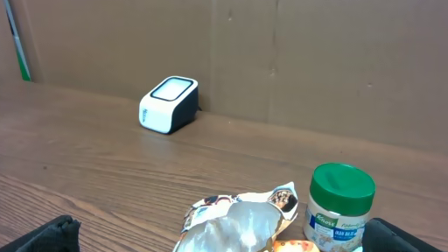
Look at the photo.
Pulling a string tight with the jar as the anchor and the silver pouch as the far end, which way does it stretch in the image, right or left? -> left
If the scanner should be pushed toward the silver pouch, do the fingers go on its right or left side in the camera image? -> left
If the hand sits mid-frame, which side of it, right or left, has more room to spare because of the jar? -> left
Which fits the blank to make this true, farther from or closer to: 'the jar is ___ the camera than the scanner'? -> closer to
